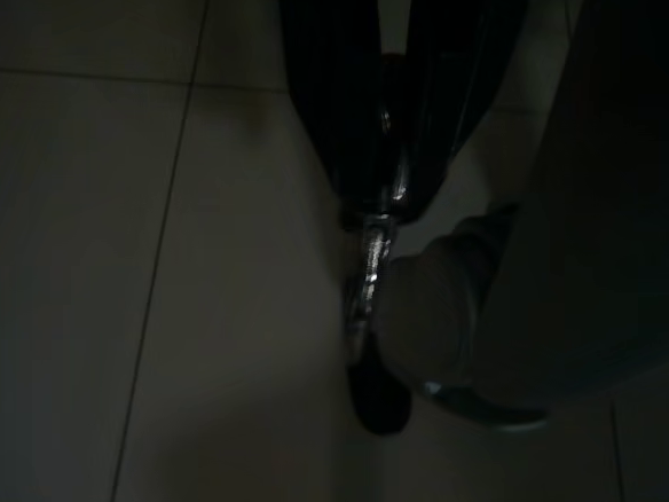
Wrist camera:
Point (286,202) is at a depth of 25.3 inches.
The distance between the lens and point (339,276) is 23.9 inches.
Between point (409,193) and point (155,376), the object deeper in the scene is point (155,376).
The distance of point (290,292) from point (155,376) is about 7.7 inches.
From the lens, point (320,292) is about 23.7 inches away.
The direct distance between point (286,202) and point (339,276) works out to 5.1 inches.
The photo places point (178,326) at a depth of 23.3 inches.
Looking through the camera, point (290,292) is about 23.7 inches away.
